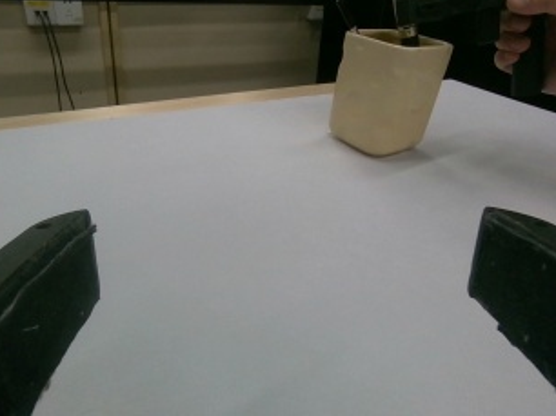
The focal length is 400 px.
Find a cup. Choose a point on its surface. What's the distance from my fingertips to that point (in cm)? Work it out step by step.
Where the fingertips would meet: pixel (277, 224), depth ≈ 11.4 cm
Cup: pixel (391, 73), depth ≈ 35.0 cm
Forward = object depth - fingertip depth = 35.0 - 11.4 = 23.6 cm
Right of the fingertips ≈ 12.2 cm
Down from the fingertips ≈ -11.9 cm
Distance = sqrt(forward^2 + right^2 + down^2) = sqrt(23.6^2 + 12.2^2 + (-11.9)^2) = 29.1 cm
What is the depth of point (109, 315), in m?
0.21
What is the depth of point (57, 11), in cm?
124.4
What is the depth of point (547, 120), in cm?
54.4
